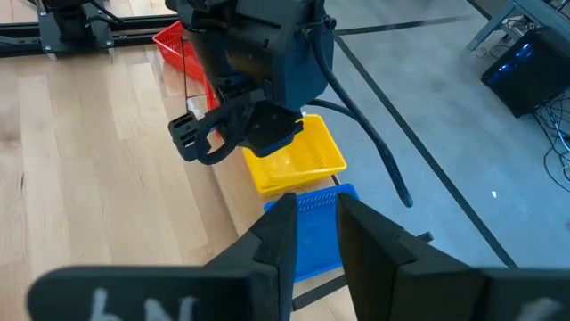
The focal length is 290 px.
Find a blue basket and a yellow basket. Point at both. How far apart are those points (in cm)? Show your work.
Blue basket: pixel (317, 240), depth: about 46.6 cm
Yellow basket: pixel (307, 160), depth: about 51.5 cm
Offset across the image: about 12.8 cm
Depth offset = 51.5 - 46.6 = 4.9 cm
Straight-line distance = sqrt(offset across the image^2 + depth offset^2) = sqrt(12.8^2 + 4.9^2) = 13.7 cm
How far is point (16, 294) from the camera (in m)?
0.38
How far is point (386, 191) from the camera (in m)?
1.67
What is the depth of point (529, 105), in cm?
225.1
